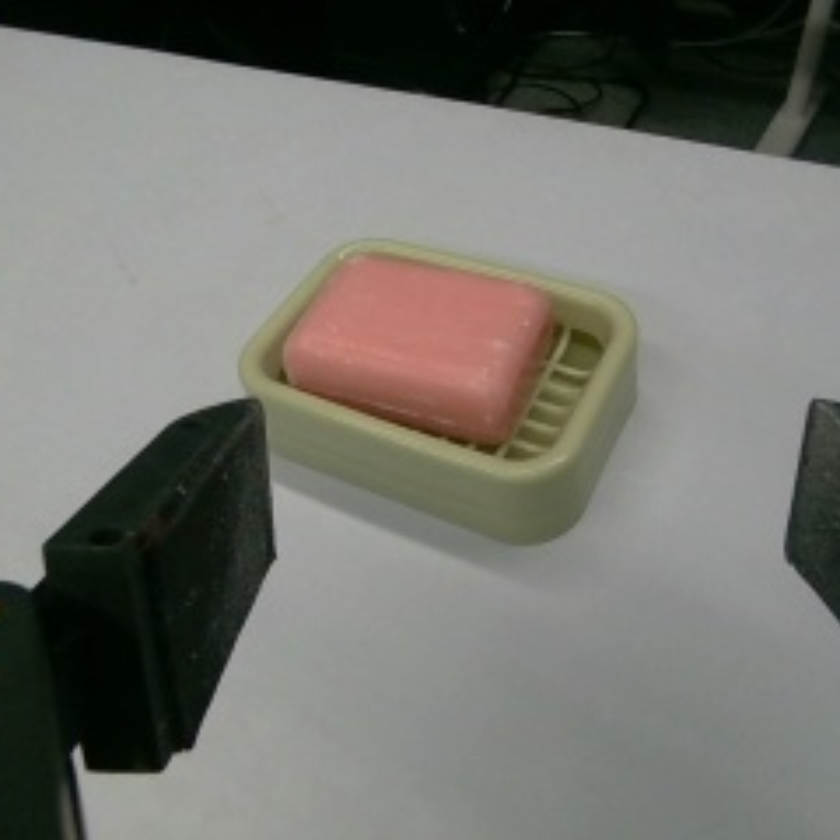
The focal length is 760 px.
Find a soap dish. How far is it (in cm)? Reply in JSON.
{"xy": [512, 488], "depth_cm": 21.8}
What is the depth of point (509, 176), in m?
0.364
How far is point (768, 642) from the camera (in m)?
0.210
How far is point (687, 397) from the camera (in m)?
0.268
